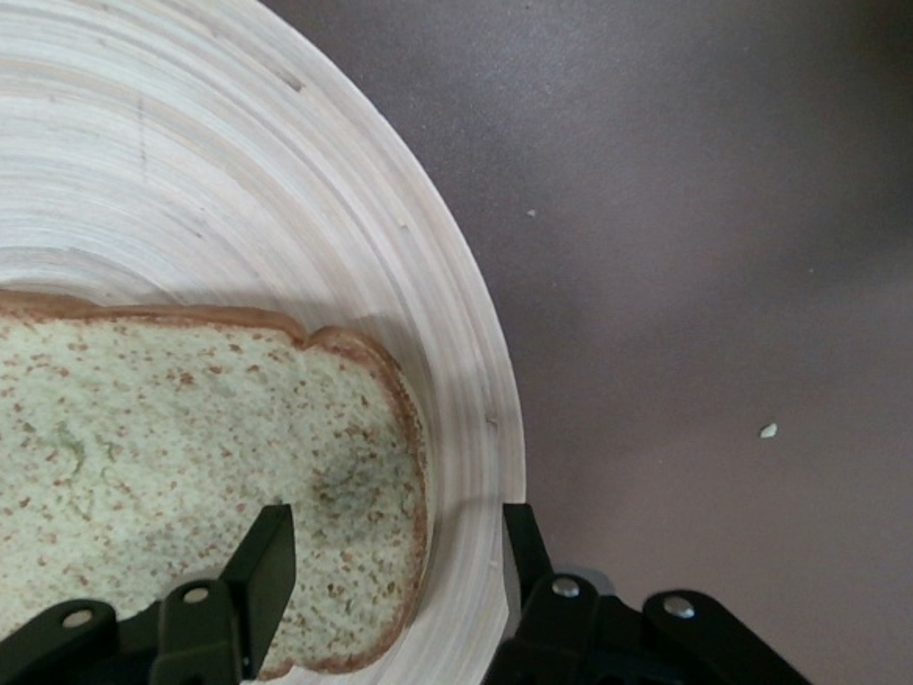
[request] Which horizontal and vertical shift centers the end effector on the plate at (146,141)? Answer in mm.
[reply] left by 67 millimetres, up by 105 millimetres
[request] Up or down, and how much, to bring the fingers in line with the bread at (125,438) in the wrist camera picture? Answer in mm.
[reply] up by 24 millimetres
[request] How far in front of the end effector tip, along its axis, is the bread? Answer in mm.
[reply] 8 millimetres
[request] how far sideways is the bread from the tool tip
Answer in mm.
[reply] left by 76 millimetres
